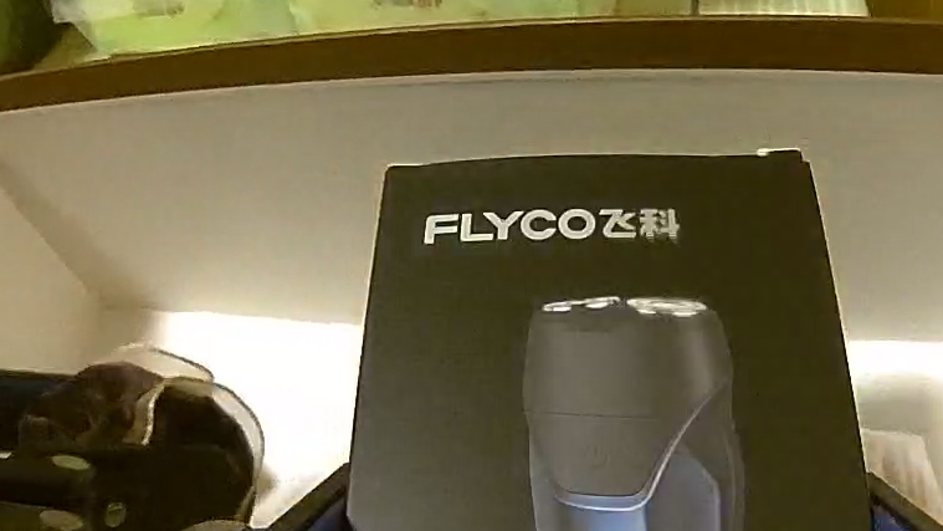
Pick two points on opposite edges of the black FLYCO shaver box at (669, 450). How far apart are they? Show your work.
Actual size ~ 6.8 cm
Endpoints: (352, 454), (858, 448)
Size in pixels = sqrt((858 - 352)**2 + (454 - 448)**2) = 506 px
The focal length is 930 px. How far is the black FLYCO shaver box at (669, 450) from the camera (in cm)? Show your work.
Distance = focal length * actual size / size in pixels = 930 * 6.8 / 506 = 12.5 cm
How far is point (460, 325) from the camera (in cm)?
13.0
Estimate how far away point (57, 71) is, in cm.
21.5
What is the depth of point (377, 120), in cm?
21.2
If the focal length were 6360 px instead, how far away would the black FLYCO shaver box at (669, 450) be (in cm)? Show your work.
Distance = focal length * actual size / size in pixels = 6360 * 6.8 / 506 = 85.5 cm
